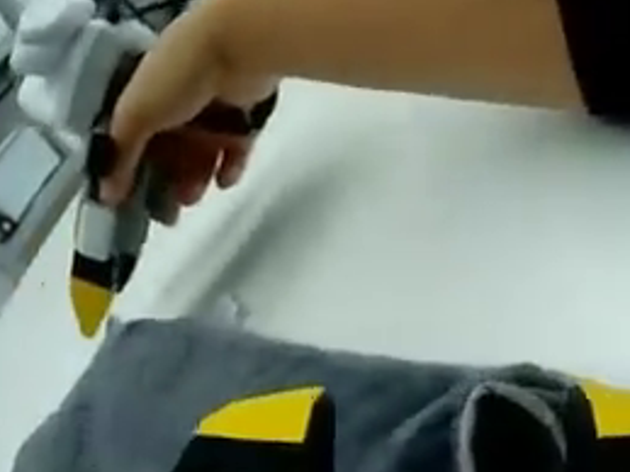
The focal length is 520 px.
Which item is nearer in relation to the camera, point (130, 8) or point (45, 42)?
point (45, 42)

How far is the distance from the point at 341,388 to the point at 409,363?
0.026m

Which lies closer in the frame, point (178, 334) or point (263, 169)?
point (178, 334)

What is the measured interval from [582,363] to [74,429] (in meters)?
0.284

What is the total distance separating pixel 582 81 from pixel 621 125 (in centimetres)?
3.9

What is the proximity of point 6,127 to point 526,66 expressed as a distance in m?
2.755

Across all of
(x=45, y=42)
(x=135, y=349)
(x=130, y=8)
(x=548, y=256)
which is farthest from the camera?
(x=130, y=8)

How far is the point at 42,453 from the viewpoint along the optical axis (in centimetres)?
27.4

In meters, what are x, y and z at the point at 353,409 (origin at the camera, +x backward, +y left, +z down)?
(-0.163, -0.011, 0.057)

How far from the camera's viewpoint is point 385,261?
0.791 ft

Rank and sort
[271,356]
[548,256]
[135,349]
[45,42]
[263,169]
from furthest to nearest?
1. [263,169]
2. [135,349]
3. [45,42]
4. [271,356]
5. [548,256]

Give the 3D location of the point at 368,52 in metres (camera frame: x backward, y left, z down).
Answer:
(-0.204, -0.021, -0.076)

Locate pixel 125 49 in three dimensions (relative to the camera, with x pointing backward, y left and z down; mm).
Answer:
(-257, 108, -95)

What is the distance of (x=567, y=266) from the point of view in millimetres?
170

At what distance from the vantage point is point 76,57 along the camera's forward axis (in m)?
0.245

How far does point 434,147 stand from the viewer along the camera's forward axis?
27.1 centimetres

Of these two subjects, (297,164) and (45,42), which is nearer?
(45,42)

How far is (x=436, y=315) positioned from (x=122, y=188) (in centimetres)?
16.8

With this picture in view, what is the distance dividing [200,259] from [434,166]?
7.81 inches

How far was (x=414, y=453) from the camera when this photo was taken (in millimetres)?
134

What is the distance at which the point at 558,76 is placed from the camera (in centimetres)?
17.3

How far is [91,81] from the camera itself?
25.1cm

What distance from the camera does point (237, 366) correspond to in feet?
0.736
